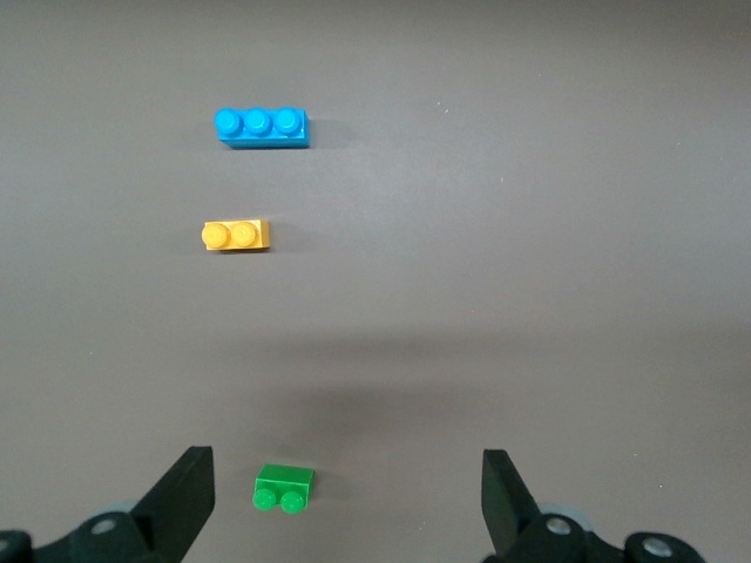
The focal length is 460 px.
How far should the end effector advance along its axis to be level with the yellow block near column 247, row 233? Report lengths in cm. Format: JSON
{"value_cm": 34}
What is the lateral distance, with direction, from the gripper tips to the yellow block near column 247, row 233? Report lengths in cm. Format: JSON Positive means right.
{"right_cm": -13}
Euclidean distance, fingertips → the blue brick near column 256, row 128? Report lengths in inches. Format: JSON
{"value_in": 16}
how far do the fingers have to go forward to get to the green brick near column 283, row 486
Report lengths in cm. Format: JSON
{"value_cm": 34}
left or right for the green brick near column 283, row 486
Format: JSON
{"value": "left"}
